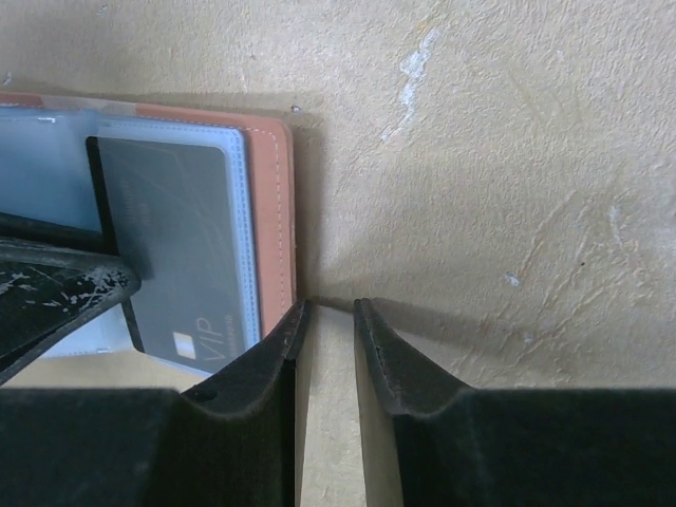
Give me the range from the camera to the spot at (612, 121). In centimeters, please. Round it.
Estimated at 11 cm.

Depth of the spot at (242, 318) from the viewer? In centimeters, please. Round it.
It's 16 cm away.

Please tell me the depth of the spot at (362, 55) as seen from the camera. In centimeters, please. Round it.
It's 12 cm away.

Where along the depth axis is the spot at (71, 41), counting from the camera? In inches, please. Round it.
I'd say 6 in.

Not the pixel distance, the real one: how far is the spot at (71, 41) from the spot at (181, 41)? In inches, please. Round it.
Roughly 2 in in a straight line.

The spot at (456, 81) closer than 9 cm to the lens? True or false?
false

